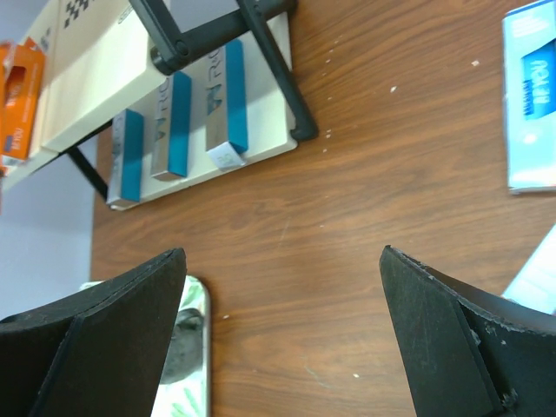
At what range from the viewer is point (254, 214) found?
0.500 m

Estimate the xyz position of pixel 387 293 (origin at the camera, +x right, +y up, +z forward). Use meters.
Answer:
(0.042, -0.032, 0.139)

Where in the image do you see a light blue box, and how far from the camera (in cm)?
[532,104], 28.2 cm

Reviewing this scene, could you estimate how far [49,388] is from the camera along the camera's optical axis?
6.6 cm

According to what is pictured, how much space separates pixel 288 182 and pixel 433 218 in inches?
7.73

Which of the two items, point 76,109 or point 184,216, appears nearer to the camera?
point 76,109

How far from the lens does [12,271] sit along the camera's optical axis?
70.8 cm

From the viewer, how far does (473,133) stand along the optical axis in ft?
1.107

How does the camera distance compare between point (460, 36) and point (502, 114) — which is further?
point (460, 36)

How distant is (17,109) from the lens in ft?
1.436

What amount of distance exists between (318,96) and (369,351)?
1.062 feet

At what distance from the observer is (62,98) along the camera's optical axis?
0.403m

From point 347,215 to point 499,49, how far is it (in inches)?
8.92

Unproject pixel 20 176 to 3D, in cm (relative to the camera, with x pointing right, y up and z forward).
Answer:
(-39.1, 5.5, 49.9)

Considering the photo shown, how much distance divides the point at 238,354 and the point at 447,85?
0.429m

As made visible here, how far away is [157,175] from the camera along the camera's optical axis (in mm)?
553

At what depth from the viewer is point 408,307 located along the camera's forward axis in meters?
0.115

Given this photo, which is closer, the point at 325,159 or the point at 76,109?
the point at 76,109
